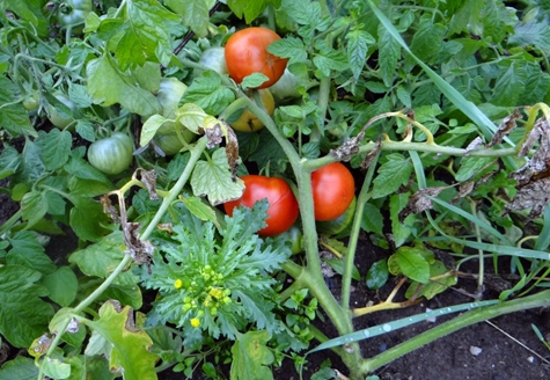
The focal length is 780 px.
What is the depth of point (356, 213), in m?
0.805
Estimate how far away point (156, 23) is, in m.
0.617
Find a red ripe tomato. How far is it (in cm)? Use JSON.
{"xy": [275, 199], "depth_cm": 75.5}
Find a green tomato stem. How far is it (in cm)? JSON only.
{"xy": [356, 234], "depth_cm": 79.5}
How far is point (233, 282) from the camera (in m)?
0.656
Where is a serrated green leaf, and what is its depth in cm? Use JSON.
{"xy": [118, 88], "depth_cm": 68.1}
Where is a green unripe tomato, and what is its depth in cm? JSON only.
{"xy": [111, 153], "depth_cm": 76.4}
